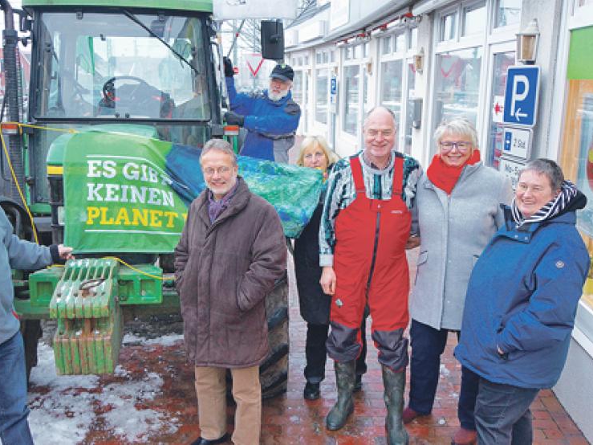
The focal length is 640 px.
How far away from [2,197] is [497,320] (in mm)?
2836

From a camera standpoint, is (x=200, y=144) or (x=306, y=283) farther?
(x=200, y=144)

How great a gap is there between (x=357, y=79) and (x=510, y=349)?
12581 millimetres

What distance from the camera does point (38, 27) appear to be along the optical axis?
14.2ft

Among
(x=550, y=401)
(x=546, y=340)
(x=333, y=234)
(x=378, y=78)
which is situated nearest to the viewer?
(x=546, y=340)

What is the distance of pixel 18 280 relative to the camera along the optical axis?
3374mm

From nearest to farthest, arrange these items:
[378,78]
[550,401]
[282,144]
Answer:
[550,401], [282,144], [378,78]

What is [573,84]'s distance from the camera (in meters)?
4.31

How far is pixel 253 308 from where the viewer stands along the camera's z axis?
10.2 ft

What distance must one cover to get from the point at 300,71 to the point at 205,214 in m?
21.9

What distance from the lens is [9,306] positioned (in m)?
2.81

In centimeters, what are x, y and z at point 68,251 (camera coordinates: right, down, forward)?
(-117, 15, 322)

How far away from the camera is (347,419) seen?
3784mm

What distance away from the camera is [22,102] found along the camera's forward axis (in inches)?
173

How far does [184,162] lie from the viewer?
3.57 meters

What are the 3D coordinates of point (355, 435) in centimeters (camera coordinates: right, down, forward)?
(34, 122, 365)

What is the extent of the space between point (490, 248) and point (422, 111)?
6.54m

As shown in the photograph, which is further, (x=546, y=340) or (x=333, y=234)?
(x=333, y=234)

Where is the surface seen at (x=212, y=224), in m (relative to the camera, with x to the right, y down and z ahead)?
(-0.40, 0.01, 3.01)

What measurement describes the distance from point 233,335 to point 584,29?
2.94m

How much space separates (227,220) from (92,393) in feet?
6.01

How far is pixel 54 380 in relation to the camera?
423 centimetres
